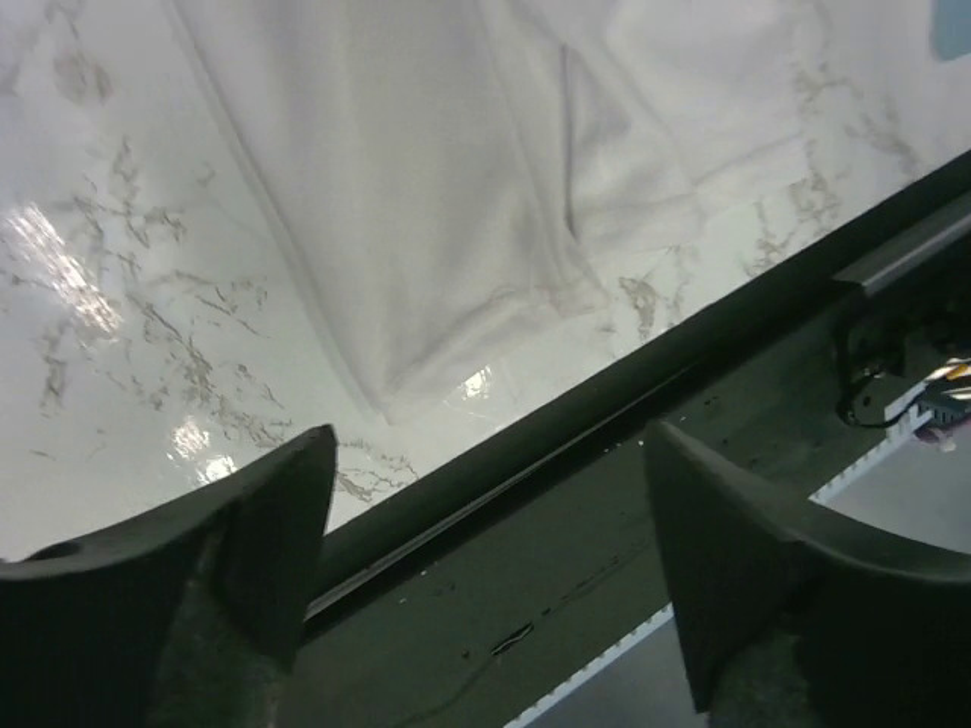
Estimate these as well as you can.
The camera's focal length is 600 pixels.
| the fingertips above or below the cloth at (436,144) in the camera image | below |
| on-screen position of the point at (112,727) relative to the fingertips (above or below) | below |
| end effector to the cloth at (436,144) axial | 10.8 cm |
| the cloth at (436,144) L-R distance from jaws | 1.8 cm left |
